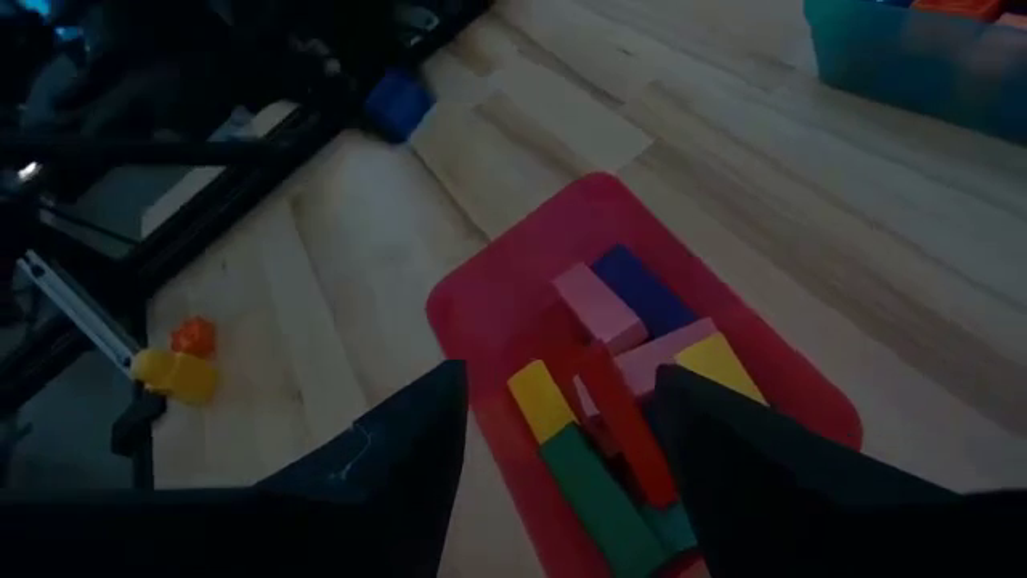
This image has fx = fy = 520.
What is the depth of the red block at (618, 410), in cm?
22.9
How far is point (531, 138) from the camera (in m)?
0.42
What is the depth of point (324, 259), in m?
0.47
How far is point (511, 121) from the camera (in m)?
0.45
